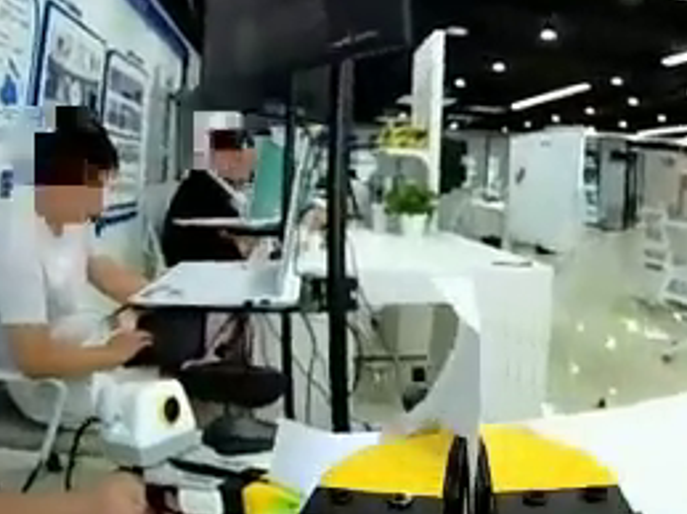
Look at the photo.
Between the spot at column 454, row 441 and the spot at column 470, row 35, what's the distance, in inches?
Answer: Roughly 201.1in.
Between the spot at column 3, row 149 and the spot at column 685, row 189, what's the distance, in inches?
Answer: Roughly 203.3in.
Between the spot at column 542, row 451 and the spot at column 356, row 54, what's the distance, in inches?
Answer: Roughly 29.9in.
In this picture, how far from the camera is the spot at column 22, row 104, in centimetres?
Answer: Roughly 224.6cm.
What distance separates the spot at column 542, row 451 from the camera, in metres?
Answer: Roughly 0.097m.
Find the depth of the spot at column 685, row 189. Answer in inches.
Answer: Roughly 173.1in.
